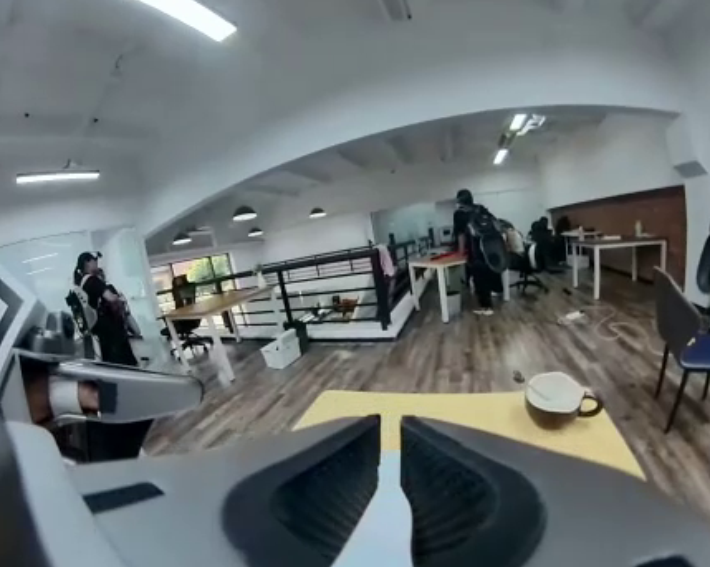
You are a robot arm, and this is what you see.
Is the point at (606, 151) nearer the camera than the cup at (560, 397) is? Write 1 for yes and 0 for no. 0
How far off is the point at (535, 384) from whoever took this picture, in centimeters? I'd say 36.6 centimeters.
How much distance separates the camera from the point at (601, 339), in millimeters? That's 1614 millimeters.
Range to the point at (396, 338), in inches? Approximately 108.3 inches.
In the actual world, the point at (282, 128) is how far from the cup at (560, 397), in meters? 3.359 meters or so.
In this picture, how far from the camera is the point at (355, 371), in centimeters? Its depth is about 222.3 centimeters.
